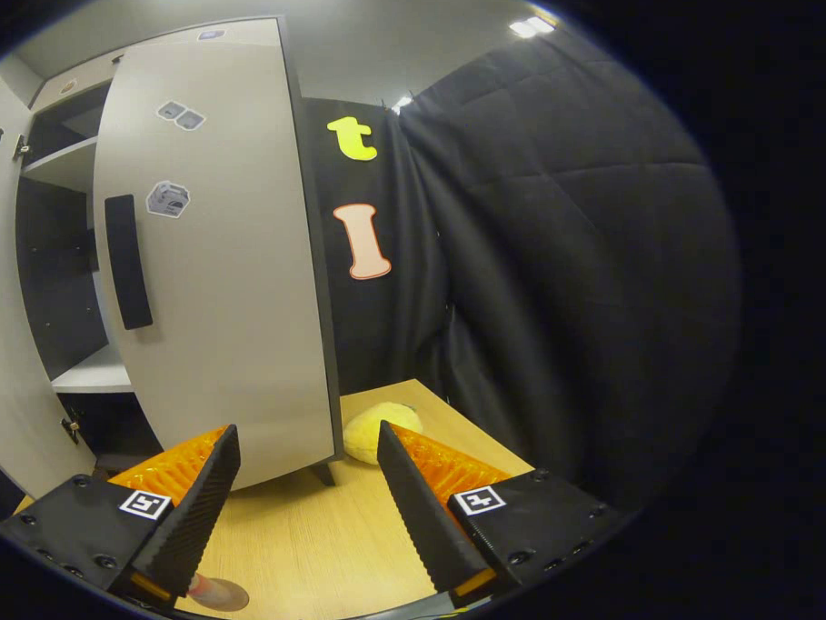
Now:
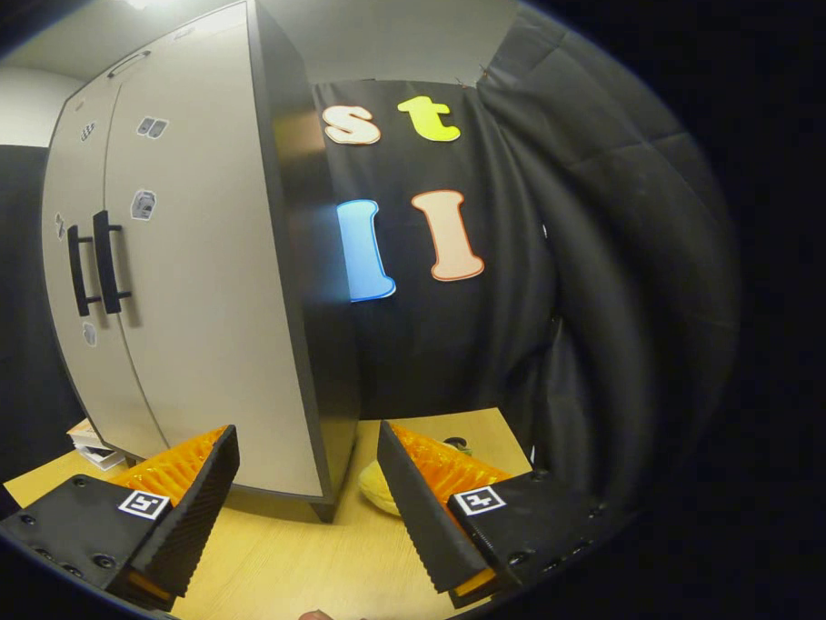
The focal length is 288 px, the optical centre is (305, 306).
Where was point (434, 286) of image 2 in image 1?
[352, 284]
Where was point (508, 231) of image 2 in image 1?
[410, 238]
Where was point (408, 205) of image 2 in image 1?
[329, 216]
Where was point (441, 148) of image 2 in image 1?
[359, 166]
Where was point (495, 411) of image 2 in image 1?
[416, 382]
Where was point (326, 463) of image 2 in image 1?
[334, 420]
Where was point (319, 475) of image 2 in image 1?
[328, 432]
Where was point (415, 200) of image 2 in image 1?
[337, 211]
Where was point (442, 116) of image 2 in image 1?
[364, 137]
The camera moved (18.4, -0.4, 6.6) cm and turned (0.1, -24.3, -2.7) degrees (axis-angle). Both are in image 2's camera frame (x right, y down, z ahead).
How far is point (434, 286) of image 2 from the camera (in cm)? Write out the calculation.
Same point in image 1: (352, 284)
Lens distortion: too large to triangulate
Depth by eye ~ 76.3 cm
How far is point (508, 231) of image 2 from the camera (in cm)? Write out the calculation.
Same point in image 1: (410, 238)
Lens distortion: too large to triangulate
Depth by eye ~ 71.8 cm
